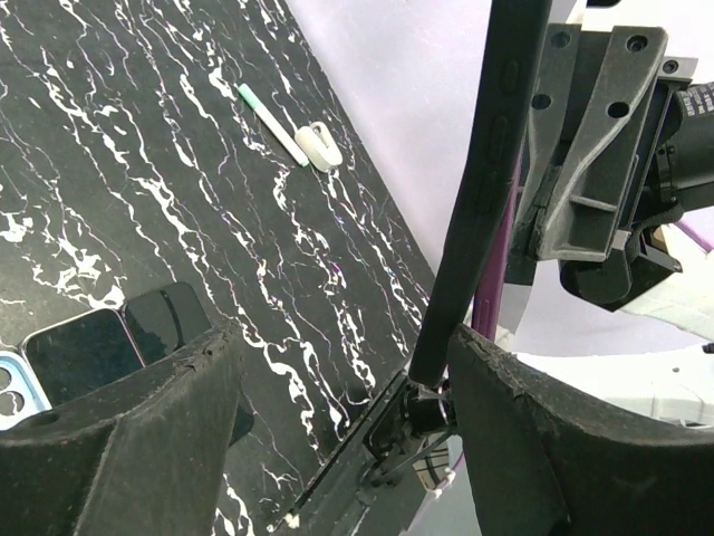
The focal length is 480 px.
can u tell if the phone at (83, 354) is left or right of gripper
left
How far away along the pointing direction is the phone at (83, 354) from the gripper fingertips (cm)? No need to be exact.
9
